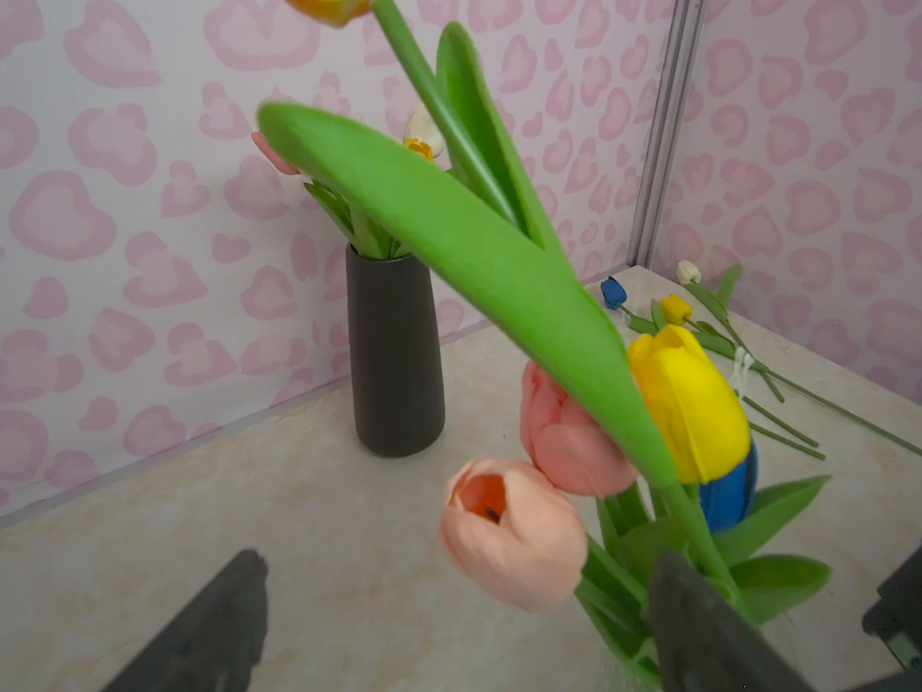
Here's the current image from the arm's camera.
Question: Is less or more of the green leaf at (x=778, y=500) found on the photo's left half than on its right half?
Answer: Less.

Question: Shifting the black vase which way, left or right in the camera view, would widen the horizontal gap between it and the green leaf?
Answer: Left.

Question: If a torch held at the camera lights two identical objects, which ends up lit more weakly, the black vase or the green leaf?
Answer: The black vase.

